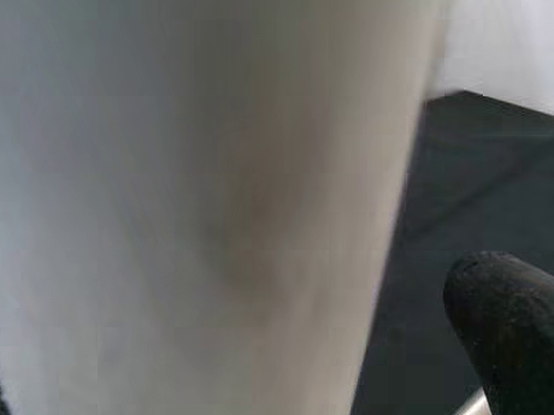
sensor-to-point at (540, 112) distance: 61.8 cm.
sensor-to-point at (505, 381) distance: 7.5 cm.
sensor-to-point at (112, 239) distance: 5.2 cm.
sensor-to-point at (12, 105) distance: 4.6 cm.
